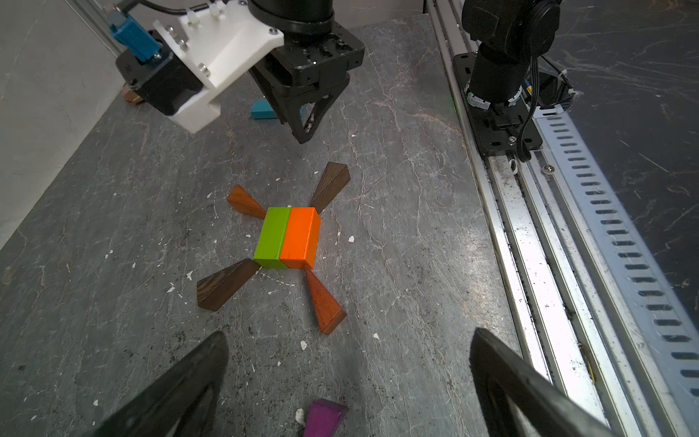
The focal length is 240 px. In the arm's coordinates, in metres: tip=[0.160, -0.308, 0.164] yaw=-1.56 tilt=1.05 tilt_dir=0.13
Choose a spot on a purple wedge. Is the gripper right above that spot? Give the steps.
Purple wedge: at (323, 417)
Going straight down, the gripper lands at: (383, 363)
Error right in the picture ≈ -0.045 m
Error up in the picture ≈ -0.035 m
Picture right, in the arm's axes = (cos(yaw), sin(yaw)) = (cos(-1.56), sin(-1.56)) = (0.011, -1.000)
Picture up, in the arm's axes = (-sin(yaw), cos(yaw)) = (1.000, 0.011)
Move = error right × picture right + error up × picture up = -0.045 × (0.011, -1.000) + (-0.035) × (1.000, 0.011) = (-0.035, 0.045) m
New position = tip + move = (0.160, -0.308) + (-0.035, 0.045) = (0.125, -0.263) m
Distance to move = √((-0.035)² + 0.045²) = 0.057 m
Lined up (within 0.02 m)? 0.057 ≥ 0.02, so no
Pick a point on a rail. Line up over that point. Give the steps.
Rail: at (548, 264)
Going straight down, the gripper lands at: (383, 363)
Error right in the picture ≈ 0.171 m
Error up in the picture ≈ 0.077 m
Picture right, in the arm's axes = (cos(yaw), sin(yaw)) = (cos(-1.56), sin(-1.56)) = (0.011, -1.000)
Picture up, in the arm's axes = (-sin(yaw), cos(yaw)) = (1.000, 0.011)
Move = error right × picture right + error up × picture up = 0.171 × (0.011, -1.000) + 0.077 × (1.000, 0.011) = (0.079, -0.170) m
New position = tip + move = (0.160, -0.308) + (0.079, -0.170) = (0.239, -0.478) m
Distance to move = √(0.079² + (-0.170)²) = 0.187 m
Lined up to begin with (within 0.02 m)? 0.187 ≥ 0.02, so no
